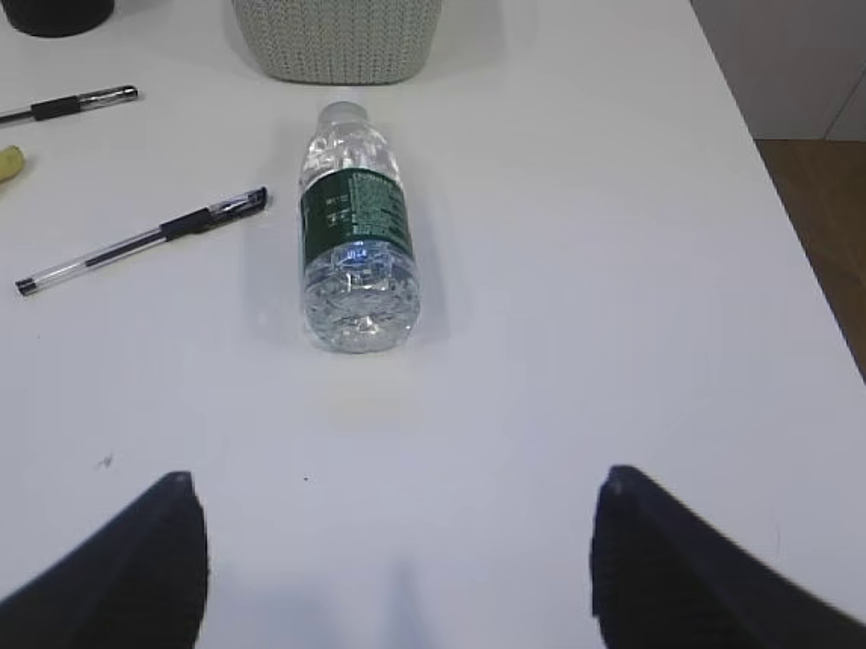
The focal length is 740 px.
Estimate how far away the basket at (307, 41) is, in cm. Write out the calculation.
Physical size ≈ 12.7 cm
Edge pixels: (247, 42), (431, 42)
Size in pixels = 431 - 247 = 184 px
Distance = focal length × physical size / size in pixels = 740 × 12.7 / 184 = 51.1 cm
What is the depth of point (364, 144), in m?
0.420
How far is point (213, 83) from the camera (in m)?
0.529
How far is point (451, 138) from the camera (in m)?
0.504
